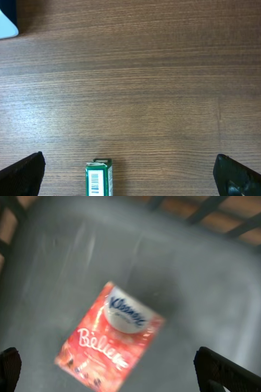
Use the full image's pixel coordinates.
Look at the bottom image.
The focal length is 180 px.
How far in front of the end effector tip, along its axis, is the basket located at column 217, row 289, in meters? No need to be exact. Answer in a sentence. The approach-axis offset between the TCP and the basket located at column 217, row 289 is 0.11 m.
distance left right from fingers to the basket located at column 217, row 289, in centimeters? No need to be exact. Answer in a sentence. I need to move sideways to line up with the basket located at column 217, row 289, and the move is 12 cm to the right.
